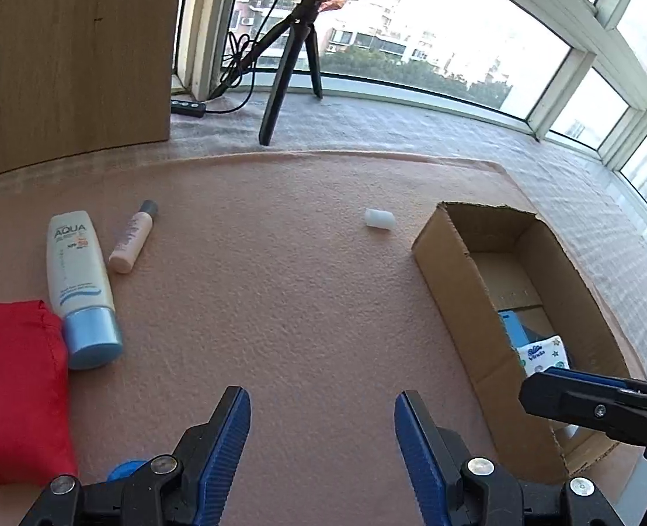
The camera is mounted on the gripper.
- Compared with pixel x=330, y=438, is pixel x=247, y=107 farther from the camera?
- yes
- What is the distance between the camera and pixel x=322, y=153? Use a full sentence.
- Pixel x=322, y=153 lies at roughly 43.1 centimeters from the camera.
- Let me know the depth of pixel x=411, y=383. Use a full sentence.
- From the look of it, pixel x=411, y=383 is 26.2 centimeters from the camera.
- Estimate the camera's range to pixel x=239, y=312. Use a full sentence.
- Seen from the camera, pixel x=239, y=312 lies at a depth of 26.1 centimeters.
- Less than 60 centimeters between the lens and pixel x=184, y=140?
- yes
